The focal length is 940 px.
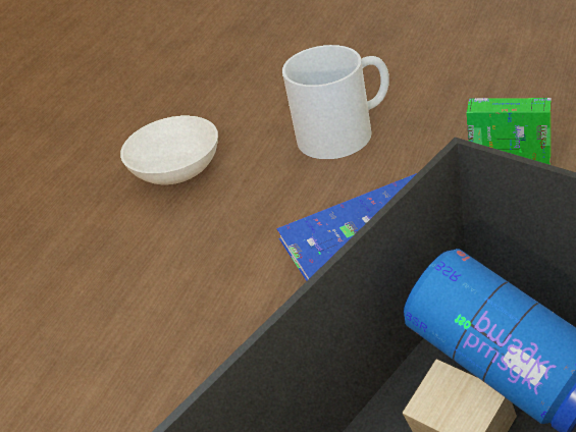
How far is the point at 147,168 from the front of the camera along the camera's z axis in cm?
112.4

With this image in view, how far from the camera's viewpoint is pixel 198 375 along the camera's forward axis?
33.86 inches

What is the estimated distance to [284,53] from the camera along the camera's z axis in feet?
4.27

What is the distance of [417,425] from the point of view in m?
0.73

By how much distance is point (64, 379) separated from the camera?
0.89 metres

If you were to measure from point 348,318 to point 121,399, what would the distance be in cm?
24.9

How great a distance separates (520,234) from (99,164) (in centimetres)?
57.3

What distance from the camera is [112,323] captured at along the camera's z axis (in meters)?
0.94

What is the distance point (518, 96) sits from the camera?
3.675ft

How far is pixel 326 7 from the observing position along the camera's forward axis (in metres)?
1.39

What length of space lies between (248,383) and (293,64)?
527 mm

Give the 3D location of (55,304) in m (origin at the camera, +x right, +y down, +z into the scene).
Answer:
(-0.238, 0.091, 0.973)

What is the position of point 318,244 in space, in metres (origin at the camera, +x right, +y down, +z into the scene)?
(0.031, 0.028, 0.950)

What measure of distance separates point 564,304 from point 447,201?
0.14 metres

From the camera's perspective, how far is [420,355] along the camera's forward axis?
82.6cm

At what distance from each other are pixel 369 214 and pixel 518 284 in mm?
196

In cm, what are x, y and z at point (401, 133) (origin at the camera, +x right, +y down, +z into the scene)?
(13.4, -9.7, 110.2)
